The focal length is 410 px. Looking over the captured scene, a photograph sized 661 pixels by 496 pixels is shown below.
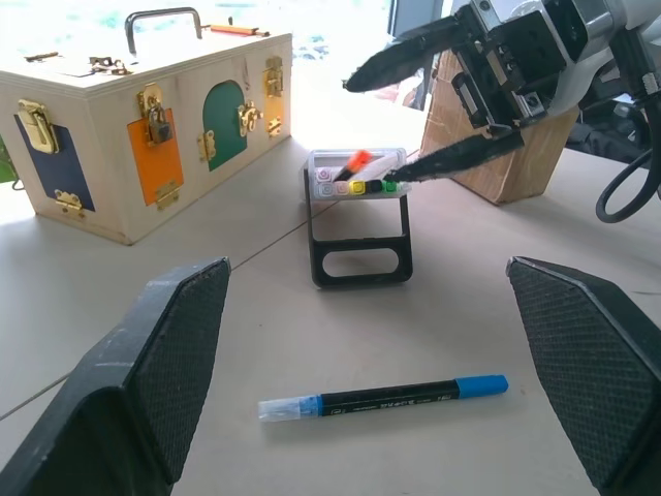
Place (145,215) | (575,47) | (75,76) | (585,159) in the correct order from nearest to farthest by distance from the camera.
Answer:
(575,47) → (75,76) → (145,215) → (585,159)

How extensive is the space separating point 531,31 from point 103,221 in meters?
0.314

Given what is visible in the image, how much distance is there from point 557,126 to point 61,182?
0.426 meters

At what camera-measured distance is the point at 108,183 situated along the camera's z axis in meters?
0.289

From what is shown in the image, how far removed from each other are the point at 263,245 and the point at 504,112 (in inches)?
7.80

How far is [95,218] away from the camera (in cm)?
31.5

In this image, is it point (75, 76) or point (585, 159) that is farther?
point (585, 159)

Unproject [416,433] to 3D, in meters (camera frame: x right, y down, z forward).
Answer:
(0.044, 0.094, 0.208)

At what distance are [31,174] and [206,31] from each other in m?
0.232

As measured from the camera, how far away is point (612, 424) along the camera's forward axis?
0.212ft

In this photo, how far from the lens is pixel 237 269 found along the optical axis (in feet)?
0.996

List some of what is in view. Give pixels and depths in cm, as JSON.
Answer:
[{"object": "orange-tipped pen", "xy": [354, 161], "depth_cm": 27.3}]

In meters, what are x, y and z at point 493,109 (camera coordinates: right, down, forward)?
(0.096, -0.084, 0.240)

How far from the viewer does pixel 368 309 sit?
28.0cm

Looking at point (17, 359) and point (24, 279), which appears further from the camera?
point (24, 279)

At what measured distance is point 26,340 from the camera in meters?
0.232

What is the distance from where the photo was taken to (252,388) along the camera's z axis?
219mm

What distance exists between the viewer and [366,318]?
0.272 m
